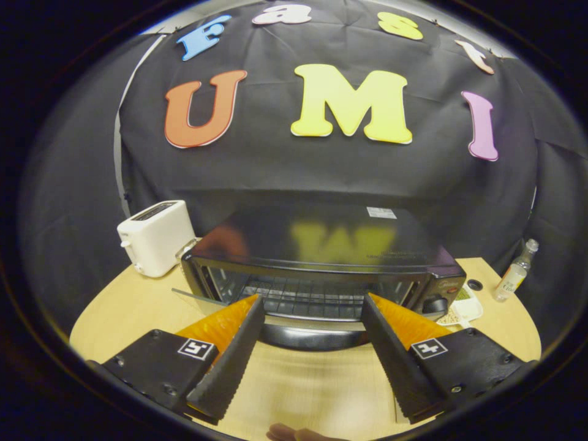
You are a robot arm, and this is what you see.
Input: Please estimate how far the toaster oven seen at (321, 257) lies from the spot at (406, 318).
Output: 0.118m
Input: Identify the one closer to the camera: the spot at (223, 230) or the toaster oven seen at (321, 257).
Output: the toaster oven seen at (321, 257)
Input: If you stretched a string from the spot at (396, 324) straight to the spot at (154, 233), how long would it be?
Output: 0.508m
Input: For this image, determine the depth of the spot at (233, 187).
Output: 0.575m
